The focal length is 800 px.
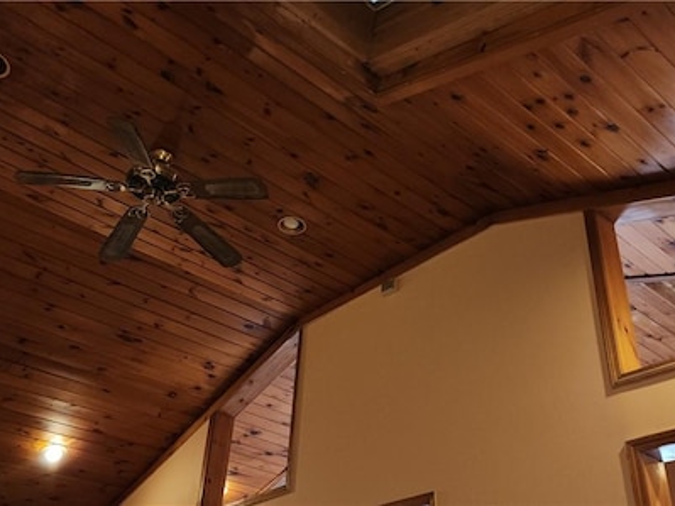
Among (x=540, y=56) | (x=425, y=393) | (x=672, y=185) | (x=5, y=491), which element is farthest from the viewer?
(x=5, y=491)

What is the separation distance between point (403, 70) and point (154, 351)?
2.92 metres

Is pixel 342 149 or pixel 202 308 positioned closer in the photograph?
pixel 342 149

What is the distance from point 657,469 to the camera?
3228 mm

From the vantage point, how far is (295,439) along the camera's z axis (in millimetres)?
5109

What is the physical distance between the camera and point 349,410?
15.8 feet

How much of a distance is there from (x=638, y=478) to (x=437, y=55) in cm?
190

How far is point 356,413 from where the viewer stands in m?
4.76

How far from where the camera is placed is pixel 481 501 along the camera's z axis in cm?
373

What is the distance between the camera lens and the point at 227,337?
5579 mm

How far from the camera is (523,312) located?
13.4 ft

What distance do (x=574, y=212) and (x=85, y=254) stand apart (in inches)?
110

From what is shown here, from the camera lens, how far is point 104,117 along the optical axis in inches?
153

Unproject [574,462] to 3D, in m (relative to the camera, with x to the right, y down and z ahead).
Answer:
(1.03, 0.91, 3.43)

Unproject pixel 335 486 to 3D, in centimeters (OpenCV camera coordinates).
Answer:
(-1, 134, 460)

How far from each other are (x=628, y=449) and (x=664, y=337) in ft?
6.59

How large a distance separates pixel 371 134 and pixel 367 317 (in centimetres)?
153

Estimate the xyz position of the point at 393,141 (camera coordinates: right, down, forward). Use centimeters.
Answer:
(28, -55, 395)

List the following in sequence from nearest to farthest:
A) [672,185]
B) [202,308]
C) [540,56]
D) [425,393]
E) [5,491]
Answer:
[540,56]
[672,185]
[425,393]
[202,308]
[5,491]

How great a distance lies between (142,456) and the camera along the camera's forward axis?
6438 millimetres

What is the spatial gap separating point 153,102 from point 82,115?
0.38 metres

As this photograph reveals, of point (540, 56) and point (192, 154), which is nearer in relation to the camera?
point (540, 56)
